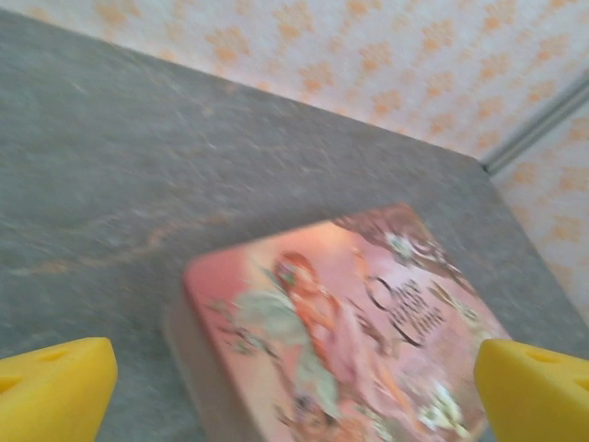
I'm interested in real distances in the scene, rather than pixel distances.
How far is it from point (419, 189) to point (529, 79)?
314mm

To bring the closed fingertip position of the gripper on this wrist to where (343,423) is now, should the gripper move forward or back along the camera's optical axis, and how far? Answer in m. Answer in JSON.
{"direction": "forward", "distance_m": 0.104}

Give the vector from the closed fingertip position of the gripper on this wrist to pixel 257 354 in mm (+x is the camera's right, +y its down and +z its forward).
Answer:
(-19, 38, 104)

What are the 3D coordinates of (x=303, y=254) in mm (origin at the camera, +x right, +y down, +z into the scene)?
(9, 23, 258)

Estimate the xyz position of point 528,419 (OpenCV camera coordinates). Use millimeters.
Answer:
(50, 41, 75)

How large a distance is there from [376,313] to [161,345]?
0.16 metres

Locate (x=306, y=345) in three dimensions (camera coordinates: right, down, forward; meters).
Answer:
(0.010, 0.074, 0.215)

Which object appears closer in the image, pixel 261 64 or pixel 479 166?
pixel 261 64

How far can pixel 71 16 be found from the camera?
0.42 m

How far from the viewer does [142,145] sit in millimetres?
363

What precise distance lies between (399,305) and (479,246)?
1.158 feet

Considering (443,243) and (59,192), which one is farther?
(443,243)

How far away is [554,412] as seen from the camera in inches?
2.67

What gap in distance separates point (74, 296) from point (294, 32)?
422 mm

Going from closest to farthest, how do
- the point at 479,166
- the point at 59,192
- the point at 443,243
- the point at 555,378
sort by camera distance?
the point at 555,378 → the point at 59,192 → the point at 443,243 → the point at 479,166

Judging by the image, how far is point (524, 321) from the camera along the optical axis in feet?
1.61

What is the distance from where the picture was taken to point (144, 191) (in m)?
0.33

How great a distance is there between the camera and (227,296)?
21.1cm

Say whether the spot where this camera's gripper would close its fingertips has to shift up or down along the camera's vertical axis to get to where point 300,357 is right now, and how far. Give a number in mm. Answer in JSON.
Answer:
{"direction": "down", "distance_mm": 44}

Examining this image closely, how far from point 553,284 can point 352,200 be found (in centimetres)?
39.8

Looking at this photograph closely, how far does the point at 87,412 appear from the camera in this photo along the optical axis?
0.273 feet

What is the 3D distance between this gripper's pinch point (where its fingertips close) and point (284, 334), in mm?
124

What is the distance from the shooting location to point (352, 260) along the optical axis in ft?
0.91

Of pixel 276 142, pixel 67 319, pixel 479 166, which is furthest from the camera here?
pixel 479 166

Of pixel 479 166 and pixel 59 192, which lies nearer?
pixel 59 192

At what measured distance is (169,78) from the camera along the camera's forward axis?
446 millimetres

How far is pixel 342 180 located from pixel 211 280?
1.029 feet
